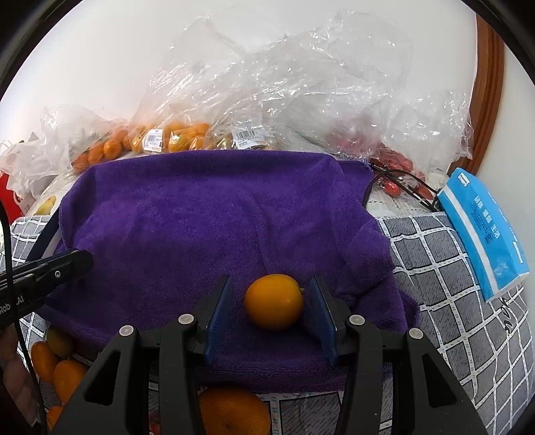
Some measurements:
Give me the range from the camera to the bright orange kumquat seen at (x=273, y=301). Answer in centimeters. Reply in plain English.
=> It's about 10.5 centimeters away.
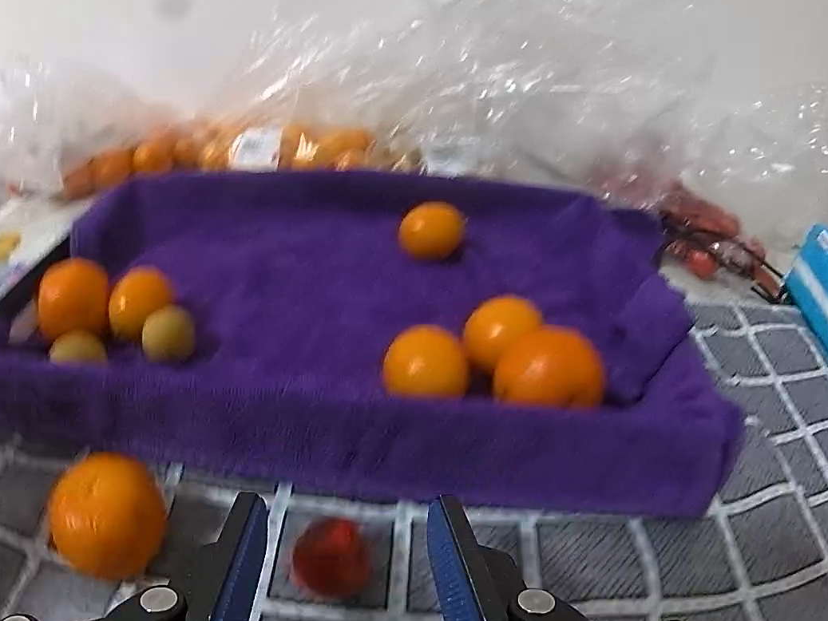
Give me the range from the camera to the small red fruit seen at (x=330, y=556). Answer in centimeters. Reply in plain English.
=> It's about 13.0 centimeters away.
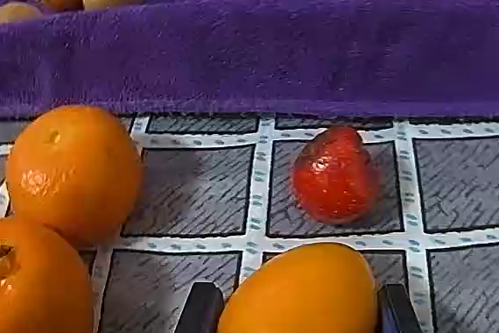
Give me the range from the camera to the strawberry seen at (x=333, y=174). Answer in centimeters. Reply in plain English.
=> It's about 13.1 centimeters away.
